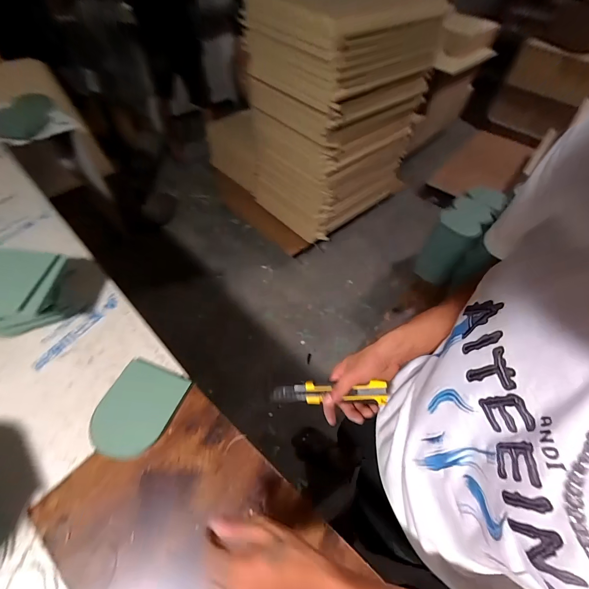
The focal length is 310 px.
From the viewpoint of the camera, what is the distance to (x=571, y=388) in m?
0.182

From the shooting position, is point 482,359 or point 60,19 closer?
point 482,359

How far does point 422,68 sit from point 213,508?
7.101 ft

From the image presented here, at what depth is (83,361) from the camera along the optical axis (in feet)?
2.162

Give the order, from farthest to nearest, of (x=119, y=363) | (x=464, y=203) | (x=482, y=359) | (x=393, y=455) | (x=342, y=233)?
(x=342, y=233) → (x=464, y=203) → (x=119, y=363) → (x=393, y=455) → (x=482, y=359)

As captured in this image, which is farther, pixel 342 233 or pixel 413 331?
pixel 342 233

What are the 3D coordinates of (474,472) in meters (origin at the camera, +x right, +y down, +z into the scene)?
(0.158, 0.157, 0.270)

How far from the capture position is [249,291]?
1.820 metres

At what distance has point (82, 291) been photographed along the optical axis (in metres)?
0.745

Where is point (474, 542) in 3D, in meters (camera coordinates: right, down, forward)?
(0.170, 0.235, 0.290)

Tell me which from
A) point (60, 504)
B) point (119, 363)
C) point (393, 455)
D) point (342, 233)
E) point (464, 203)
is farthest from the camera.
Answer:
point (342, 233)

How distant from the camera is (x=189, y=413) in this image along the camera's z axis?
0.607 meters

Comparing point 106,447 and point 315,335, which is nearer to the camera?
point 106,447

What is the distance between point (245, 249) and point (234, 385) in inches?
35.10

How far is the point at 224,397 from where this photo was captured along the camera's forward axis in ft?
4.654

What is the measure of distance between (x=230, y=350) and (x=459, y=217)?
4.305ft

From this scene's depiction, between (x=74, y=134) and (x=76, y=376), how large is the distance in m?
1.339

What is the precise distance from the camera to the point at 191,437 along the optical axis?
0.591 metres

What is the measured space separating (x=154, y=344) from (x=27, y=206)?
0.652 m

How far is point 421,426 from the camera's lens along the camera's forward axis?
0.321 metres

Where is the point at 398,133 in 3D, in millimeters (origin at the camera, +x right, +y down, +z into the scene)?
(665, -1032, 1968)

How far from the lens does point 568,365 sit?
183mm

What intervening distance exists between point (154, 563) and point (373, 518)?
1.270 ft
